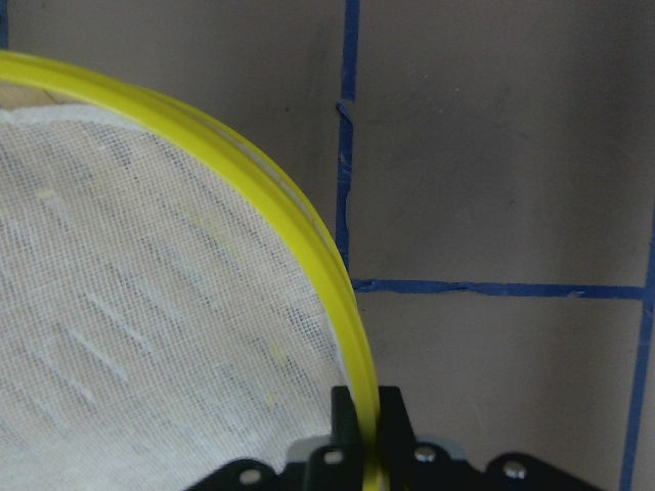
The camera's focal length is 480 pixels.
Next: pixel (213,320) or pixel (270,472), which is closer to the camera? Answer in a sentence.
Pixel (270,472) is closer to the camera.

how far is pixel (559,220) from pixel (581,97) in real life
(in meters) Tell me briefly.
Approximately 0.089m.

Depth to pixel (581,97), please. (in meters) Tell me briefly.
0.341m.

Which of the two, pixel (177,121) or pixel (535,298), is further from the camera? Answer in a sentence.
I'd go with pixel (535,298).

